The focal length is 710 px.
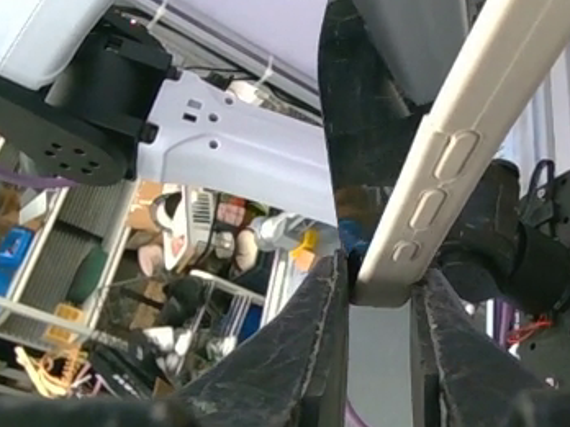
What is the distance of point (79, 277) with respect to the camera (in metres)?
4.122

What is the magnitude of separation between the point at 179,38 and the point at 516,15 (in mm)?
761

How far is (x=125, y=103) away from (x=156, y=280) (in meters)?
2.789

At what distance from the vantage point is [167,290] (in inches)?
116.81

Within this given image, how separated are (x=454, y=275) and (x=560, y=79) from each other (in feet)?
0.953

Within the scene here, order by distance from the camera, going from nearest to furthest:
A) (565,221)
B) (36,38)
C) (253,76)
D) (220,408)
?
(220,408) → (36,38) → (565,221) → (253,76)

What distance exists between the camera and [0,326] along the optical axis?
3.789 metres

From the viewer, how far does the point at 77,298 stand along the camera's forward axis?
13.225ft

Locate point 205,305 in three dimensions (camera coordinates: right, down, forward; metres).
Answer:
(-0.297, 0.358, 2.870)

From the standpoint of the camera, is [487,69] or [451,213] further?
[451,213]

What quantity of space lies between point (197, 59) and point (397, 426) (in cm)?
45.3

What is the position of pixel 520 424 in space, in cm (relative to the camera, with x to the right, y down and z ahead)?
(1.3, 1.2, 3.7)

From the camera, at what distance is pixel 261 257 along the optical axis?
2.921 metres

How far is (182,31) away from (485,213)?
1.470ft

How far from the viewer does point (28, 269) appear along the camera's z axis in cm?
382.5

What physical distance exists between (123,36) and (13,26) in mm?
87

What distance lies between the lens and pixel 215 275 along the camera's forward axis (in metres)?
2.957

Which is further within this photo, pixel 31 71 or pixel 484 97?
pixel 31 71

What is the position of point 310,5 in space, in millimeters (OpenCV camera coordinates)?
(29, -222, 756)

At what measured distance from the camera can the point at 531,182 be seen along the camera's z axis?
0.619 metres

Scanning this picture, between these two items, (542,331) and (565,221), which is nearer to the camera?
(542,331)

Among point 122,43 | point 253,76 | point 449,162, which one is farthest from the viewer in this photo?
point 253,76

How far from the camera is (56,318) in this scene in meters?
3.555
